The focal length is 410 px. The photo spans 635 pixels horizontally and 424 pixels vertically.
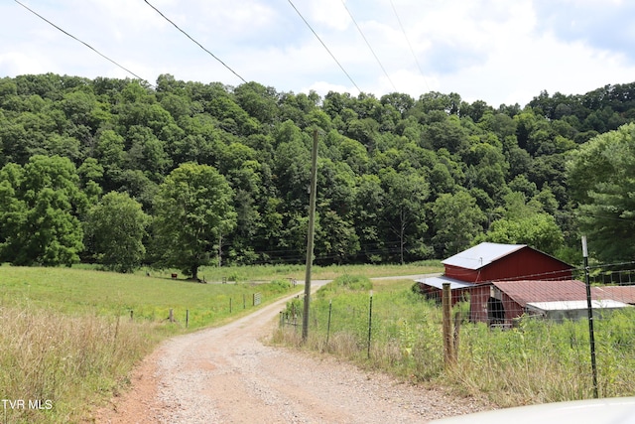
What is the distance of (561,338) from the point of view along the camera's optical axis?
6.71m

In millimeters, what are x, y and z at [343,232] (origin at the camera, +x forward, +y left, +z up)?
(78688, -5074, -4021)

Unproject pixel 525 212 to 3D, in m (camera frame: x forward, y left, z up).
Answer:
(76.00, -38.75, 0.00)

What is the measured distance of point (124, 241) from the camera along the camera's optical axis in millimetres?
57500

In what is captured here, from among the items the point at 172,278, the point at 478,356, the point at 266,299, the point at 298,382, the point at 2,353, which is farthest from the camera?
the point at 172,278

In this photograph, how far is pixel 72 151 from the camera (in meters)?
72.6

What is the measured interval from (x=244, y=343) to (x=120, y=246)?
155 feet

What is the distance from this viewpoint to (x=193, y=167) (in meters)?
53.1

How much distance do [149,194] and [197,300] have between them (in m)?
43.7

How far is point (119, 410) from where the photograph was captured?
5.85 meters

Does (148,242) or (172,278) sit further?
(148,242)

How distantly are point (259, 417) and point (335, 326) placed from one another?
867 centimetres

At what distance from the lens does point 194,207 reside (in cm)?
5122

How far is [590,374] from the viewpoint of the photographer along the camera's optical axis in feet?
16.9

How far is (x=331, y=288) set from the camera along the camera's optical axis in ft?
132

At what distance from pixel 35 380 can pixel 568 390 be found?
21.4 ft

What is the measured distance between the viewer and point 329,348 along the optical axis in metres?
11.5

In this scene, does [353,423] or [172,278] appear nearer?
[353,423]

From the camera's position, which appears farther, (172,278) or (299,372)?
(172,278)

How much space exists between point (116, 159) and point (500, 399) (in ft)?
266

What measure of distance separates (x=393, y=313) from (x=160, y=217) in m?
42.3

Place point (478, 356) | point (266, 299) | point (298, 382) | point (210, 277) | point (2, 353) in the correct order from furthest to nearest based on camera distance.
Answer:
1. point (210, 277)
2. point (266, 299)
3. point (298, 382)
4. point (478, 356)
5. point (2, 353)

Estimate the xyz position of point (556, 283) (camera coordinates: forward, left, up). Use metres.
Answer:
(21.92, -12.83, -3.84)
